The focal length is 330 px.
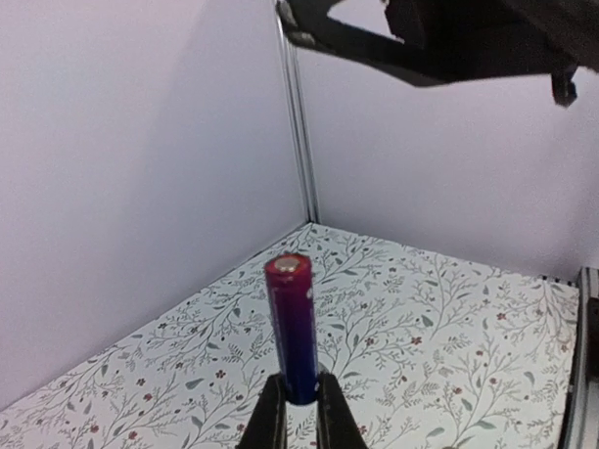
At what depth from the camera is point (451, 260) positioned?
2.187 feet

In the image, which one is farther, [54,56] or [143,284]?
[143,284]

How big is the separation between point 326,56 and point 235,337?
663 mm

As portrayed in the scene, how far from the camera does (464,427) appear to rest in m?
0.33

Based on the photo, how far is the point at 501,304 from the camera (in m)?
0.52

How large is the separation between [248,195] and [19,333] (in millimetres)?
589

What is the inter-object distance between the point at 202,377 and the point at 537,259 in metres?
0.71

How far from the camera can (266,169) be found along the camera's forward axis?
830 mm

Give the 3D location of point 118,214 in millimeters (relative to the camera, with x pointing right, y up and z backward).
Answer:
(-335, 17, -560)

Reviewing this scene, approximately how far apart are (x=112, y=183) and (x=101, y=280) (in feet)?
0.60

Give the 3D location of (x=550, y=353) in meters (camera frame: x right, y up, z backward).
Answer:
(0.387, -0.202, -0.389)

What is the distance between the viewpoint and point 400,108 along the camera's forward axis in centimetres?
68.8

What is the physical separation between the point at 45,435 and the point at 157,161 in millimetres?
542

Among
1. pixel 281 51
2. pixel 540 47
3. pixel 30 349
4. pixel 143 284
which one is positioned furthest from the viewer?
pixel 281 51

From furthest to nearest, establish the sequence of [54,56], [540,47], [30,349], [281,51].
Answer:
[281,51] → [30,349] → [54,56] → [540,47]

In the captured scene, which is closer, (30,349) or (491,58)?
(491,58)

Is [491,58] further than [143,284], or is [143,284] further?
[143,284]

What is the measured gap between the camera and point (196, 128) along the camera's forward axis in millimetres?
653

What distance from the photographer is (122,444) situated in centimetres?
36.2

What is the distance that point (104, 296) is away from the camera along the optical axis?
556mm

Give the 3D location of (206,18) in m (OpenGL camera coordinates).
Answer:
(-0.201, 0.441, -0.603)

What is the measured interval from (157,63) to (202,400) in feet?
1.96

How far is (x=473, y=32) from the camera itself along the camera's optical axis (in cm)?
10.3
